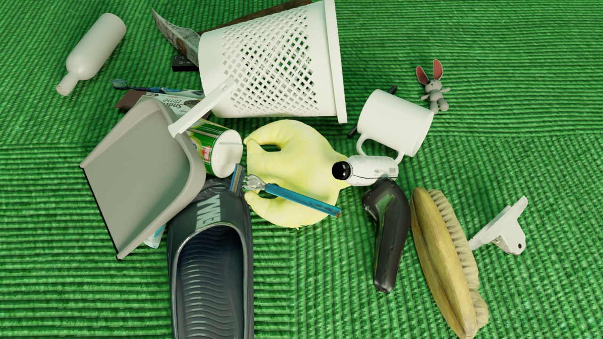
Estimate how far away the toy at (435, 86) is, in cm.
73.9
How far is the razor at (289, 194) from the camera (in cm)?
54.5
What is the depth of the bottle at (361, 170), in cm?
58.3
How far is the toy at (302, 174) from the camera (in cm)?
59.9
